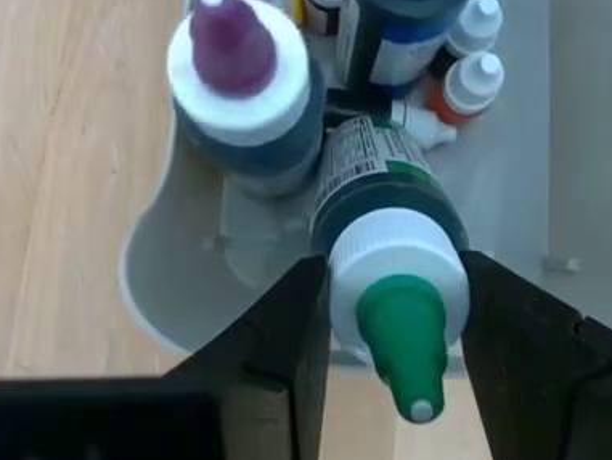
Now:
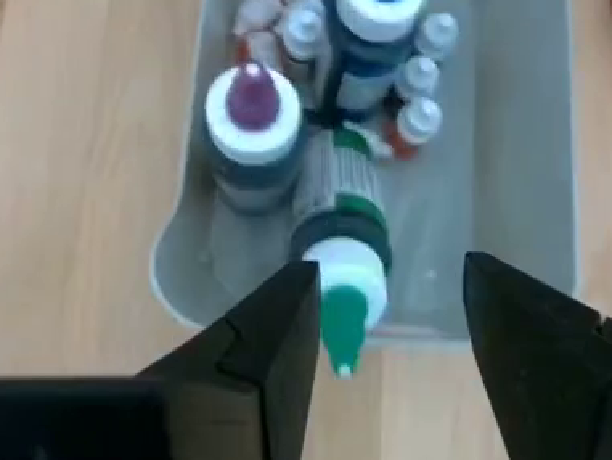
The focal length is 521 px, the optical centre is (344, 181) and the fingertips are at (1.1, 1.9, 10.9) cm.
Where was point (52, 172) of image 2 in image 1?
[11, 119]
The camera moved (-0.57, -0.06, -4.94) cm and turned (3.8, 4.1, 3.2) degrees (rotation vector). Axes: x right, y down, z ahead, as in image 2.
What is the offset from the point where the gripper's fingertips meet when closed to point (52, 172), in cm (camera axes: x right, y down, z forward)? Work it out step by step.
Match in image 1: (11, 119)
Lens distortion: small
Corrected for the turn = (11, 119) rotated by (-3.8, -4.1, -3.2) degrees = (-45, 172)
Shift in x = -45 - 52 = -97 px
Pixels from centre = -45 - 344 = -389 px
Depth = (focal length * move right - pixels from centre * move ahead) / shift = (521 * (-0.57) - (-389) * (-4.94)) / (-97) = (-296.97 - 1921.66) / (-97) = -2218.63 / (-97) = 22.9 cm
Right of the camera: about -13.0 cm
Down from the camera: about -0.4 cm
Offset = (right, down, depth) - fingertips = (-13.0, -0.4, 22.9) - (1.1, 1.9, 10.9) = (-14.1, -2.3, 12.0) cm
Between the fingers? no
